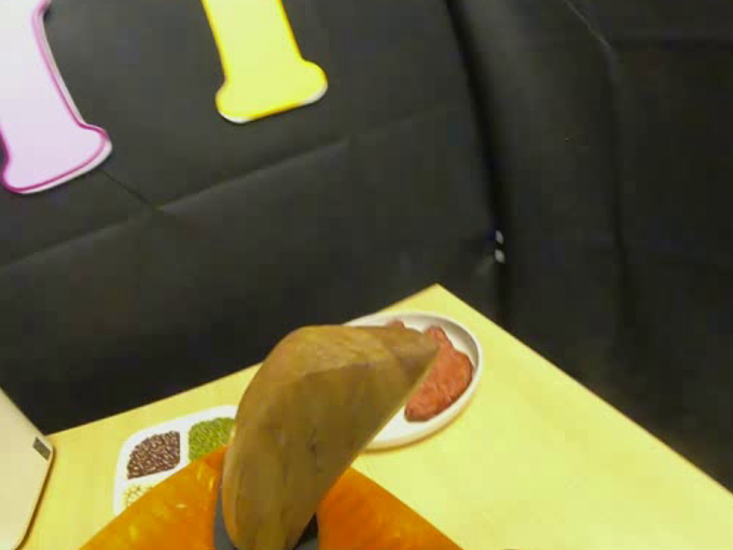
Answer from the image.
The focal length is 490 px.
Between point (266, 392) and point (205, 174), the nearer to the camera turns out to be point (266, 392).
The camera sees point (165, 543) at a depth of 80 millimetres.
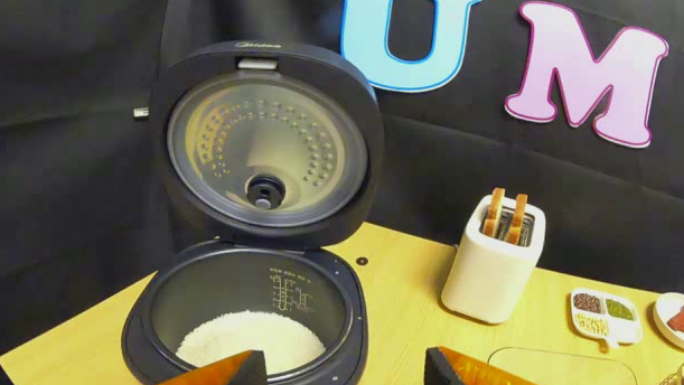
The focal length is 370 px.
Between point (424, 290) and point (316, 104), the nearer to the camera turns out to be point (316, 104).
The camera sees point (183, 113) at a depth of 314 millimetres.
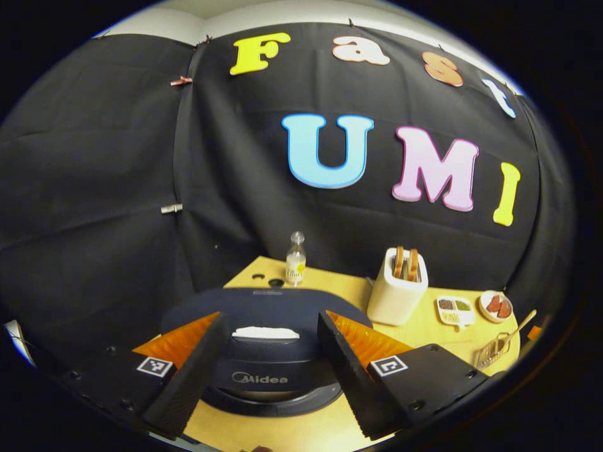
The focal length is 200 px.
The camera sees point (254, 166) at a depth of 736 millimetres.
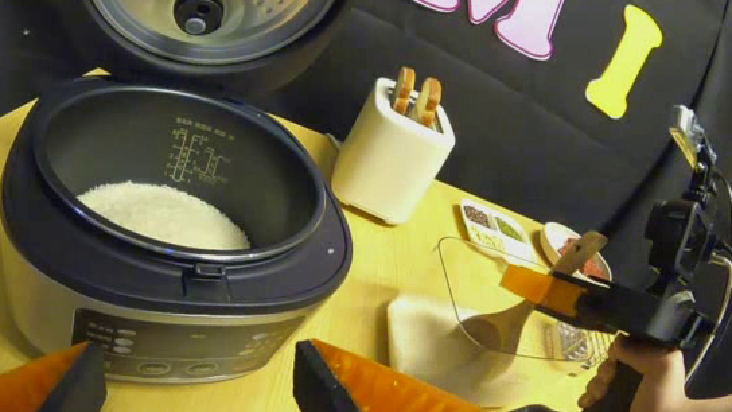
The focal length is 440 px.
The camera sees point (45, 98) at a depth of 235 millimetres.
